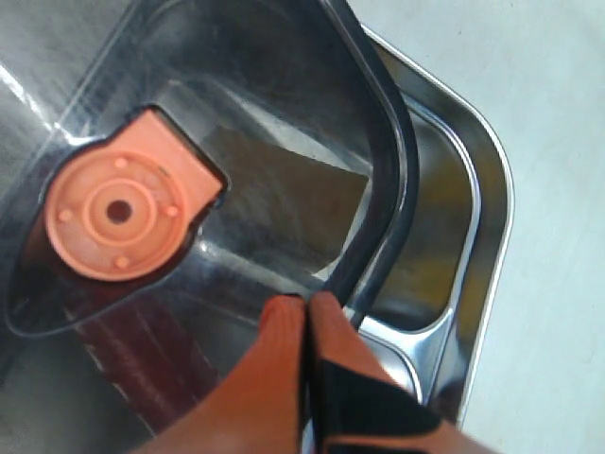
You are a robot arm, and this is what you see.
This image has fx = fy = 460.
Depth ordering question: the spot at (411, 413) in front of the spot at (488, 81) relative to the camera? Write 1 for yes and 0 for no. 1
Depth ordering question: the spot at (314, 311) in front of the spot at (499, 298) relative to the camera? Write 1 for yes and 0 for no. 1
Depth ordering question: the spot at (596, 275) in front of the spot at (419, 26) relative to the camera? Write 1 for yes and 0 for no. 0
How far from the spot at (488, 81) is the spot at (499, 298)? 5in.
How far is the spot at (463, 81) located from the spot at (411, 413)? 9in.
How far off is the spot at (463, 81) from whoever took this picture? 10in.
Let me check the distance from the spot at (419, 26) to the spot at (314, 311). 8in.
